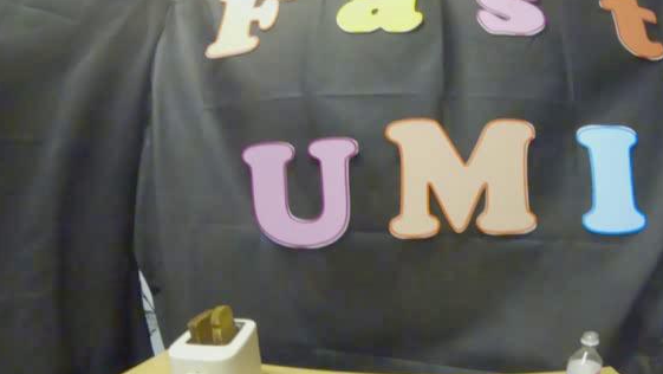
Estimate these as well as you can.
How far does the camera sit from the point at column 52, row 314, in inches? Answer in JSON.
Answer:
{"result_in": 30.2}
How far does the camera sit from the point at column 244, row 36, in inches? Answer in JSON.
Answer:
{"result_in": 41.8}
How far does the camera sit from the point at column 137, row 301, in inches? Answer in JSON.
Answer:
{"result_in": 40.3}
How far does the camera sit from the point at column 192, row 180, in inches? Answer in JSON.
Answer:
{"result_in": 40.8}
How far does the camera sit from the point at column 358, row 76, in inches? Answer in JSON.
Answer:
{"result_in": 37.3}
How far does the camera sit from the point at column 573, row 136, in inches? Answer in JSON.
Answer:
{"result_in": 31.2}
